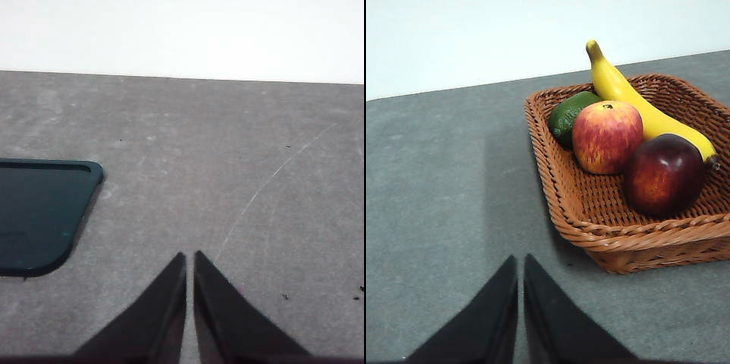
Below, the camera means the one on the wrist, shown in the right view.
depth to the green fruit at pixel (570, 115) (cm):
38.6
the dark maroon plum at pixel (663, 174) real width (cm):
5.9
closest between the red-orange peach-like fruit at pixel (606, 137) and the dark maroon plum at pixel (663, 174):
dark maroon plum
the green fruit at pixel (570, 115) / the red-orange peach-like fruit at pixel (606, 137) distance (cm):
7.7
